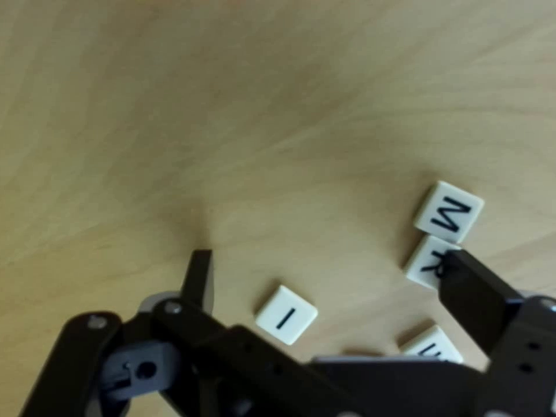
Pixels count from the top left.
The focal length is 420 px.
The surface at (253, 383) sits 8.1 centimetres from the camera.
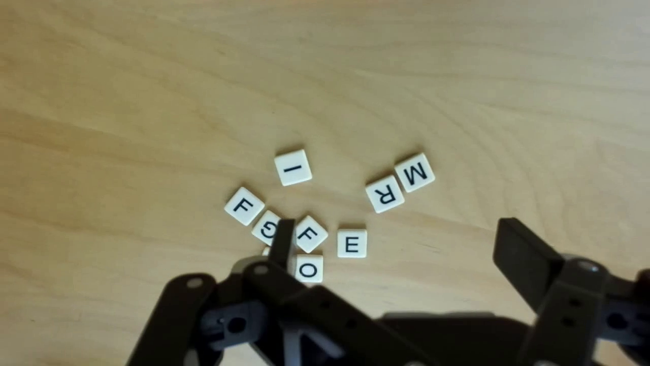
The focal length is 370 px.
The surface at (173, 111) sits 21.6 centimetres from the camera.
